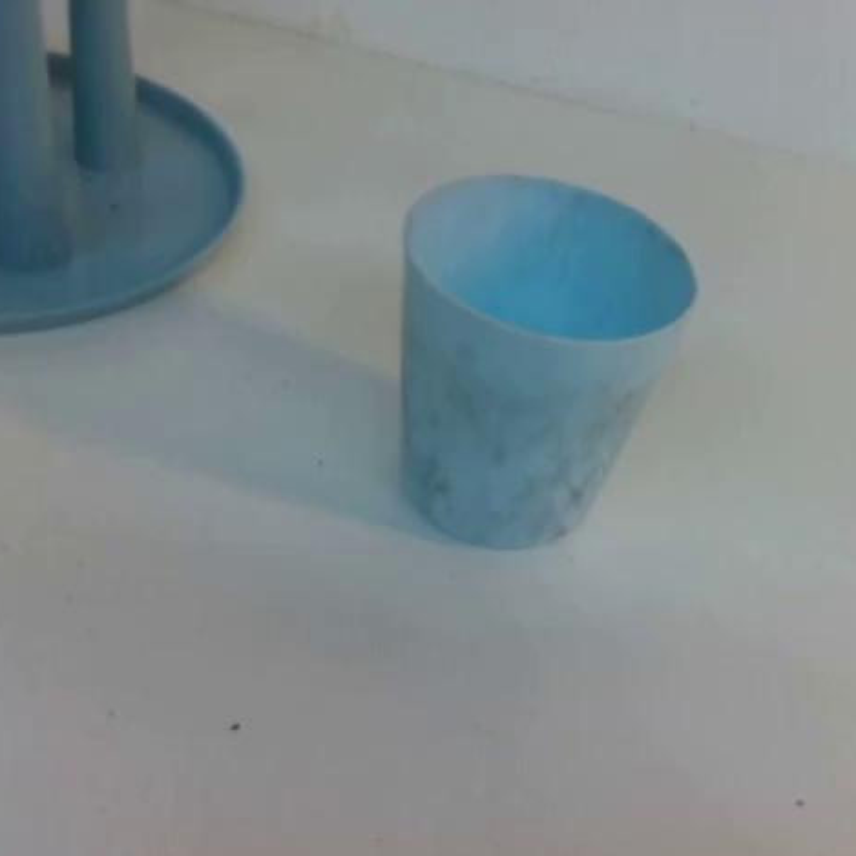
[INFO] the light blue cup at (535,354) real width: 7cm
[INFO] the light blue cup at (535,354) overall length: 10cm
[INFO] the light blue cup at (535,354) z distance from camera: 26cm
